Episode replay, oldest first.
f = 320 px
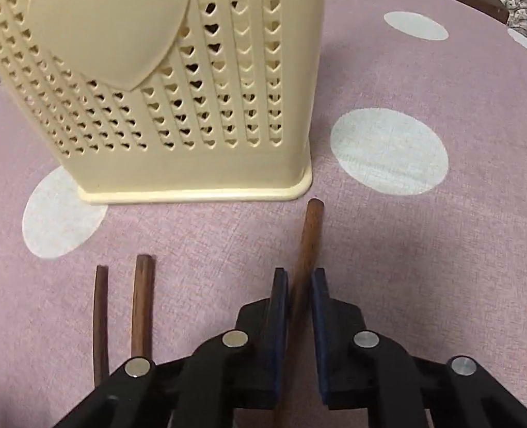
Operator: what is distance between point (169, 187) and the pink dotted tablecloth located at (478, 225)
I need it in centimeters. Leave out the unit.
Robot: 15.6
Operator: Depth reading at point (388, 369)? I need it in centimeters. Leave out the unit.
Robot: 6.4
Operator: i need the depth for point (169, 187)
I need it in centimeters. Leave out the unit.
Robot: 15.0
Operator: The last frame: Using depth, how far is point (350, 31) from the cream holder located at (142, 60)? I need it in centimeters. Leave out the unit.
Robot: 23.1
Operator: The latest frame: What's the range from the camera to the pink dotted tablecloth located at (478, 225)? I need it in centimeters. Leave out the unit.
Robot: 13.5
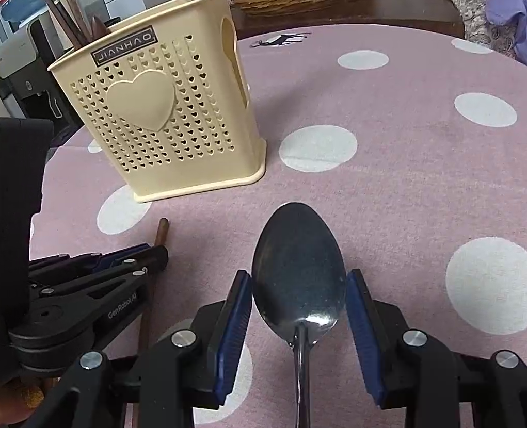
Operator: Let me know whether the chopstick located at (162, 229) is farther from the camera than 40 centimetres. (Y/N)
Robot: N
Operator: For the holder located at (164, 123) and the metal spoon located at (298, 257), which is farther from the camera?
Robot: holder
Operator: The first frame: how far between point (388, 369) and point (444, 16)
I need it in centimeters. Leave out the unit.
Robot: 39.2
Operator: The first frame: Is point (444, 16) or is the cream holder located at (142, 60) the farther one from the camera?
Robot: point (444, 16)
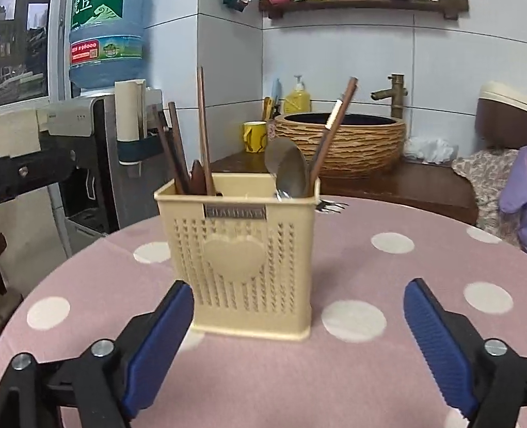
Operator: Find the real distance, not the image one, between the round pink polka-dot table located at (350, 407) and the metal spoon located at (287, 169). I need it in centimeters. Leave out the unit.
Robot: 21.5
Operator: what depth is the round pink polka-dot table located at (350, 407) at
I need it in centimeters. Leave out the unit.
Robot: 22.1
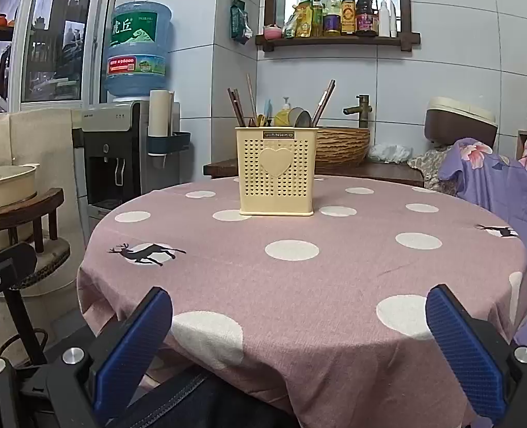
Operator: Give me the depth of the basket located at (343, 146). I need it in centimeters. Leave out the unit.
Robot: 103.2
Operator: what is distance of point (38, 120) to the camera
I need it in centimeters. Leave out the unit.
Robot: 93.6
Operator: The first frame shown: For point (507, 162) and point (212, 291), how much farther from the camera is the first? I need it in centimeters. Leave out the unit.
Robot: 2.5
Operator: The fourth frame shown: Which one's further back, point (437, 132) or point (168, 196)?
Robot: point (437, 132)
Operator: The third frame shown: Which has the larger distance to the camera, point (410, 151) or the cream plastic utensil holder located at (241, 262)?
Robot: point (410, 151)
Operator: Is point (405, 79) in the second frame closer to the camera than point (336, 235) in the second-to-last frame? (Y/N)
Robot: Y
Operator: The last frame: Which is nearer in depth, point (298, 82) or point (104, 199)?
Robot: point (104, 199)
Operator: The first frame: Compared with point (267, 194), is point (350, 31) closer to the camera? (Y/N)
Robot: N
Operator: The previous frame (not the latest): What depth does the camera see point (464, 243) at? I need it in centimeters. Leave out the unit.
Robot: 45.0
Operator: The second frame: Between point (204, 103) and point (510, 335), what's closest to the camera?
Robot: point (510, 335)
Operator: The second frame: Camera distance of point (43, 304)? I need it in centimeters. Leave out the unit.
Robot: 10.9
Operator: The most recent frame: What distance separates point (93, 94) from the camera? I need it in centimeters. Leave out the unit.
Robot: 118.4
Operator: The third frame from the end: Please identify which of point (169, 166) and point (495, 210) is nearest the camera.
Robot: point (495, 210)
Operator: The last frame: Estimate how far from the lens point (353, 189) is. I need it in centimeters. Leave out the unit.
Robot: 76.2
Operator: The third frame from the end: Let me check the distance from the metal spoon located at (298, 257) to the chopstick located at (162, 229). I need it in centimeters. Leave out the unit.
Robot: 15.3
